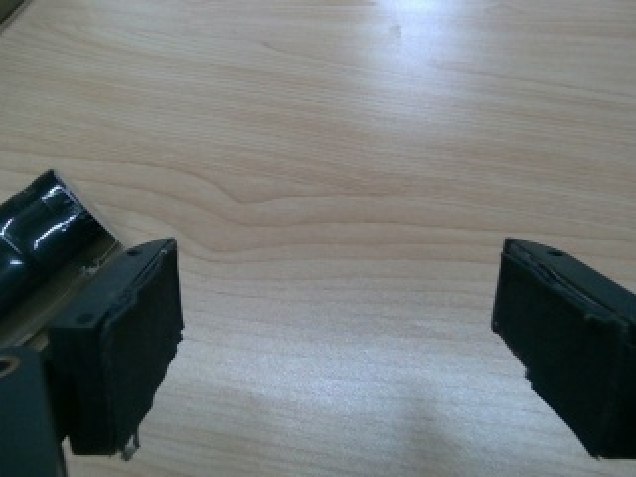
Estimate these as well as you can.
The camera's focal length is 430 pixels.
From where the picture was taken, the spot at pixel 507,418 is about five inches away.
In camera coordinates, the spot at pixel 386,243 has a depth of seven inches.
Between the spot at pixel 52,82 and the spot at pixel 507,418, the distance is ten inches.
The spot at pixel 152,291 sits three inches from the camera.
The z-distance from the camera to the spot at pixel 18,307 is five inches.
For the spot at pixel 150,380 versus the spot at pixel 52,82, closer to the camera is the spot at pixel 150,380.
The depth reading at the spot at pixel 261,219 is seven inches.
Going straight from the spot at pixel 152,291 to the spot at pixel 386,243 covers four inches.
